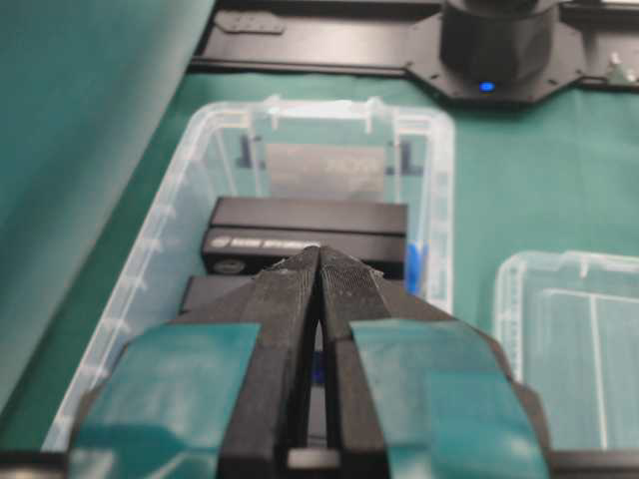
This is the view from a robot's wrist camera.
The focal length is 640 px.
> whether point column 493, row 147 is farther from the viewer than point column 285, row 218
Yes or no?
yes
> In this picture, how far from the camera is point column 400, row 216?
0.444 meters
> Point to any box, then give the depth in m.
column 151, row 240, 0.387 meters
